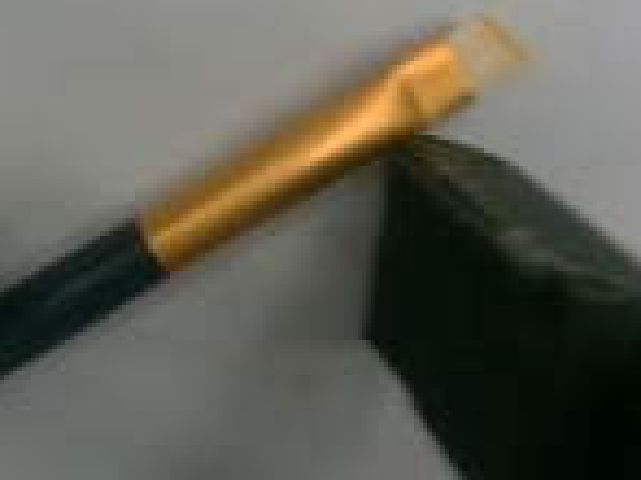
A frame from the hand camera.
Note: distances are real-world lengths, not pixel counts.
distance the spot at column 612, row 141 to the spot at column 263, row 368 ... 4.5 centimetres.
distance camera to the spot at column 106, row 41 ... 9.6 centimetres.
the spot at column 263, row 368 depth from viewpoint ... 11.2 centimetres.
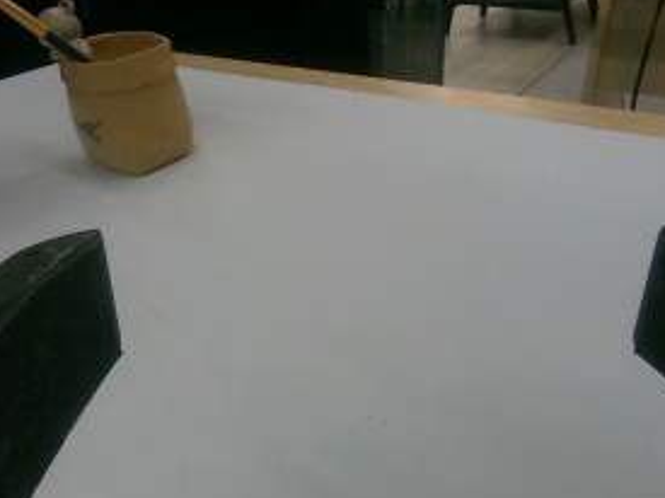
distance the spot at column 373, row 168 to the spot at column 189, row 35 ... 124.4 centimetres.
distance camera to the spot at column 373, row 168 ... 34.6 centimetres.
the spot at column 431, row 1 depth from viewpoint ... 193.1 centimetres.
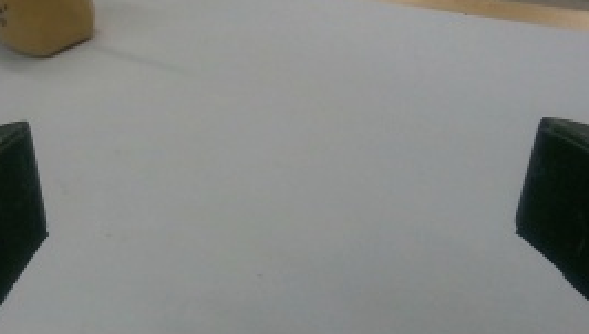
distance the spot at column 100, row 94 to the spot at column 468, row 328 ... 24.0 centimetres.
distance camera to the spot at column 587, row 16 ... 42.7 centimetres.
the spot at column 277, row 155 depth from viewpoint ... 24.2 centimetres.
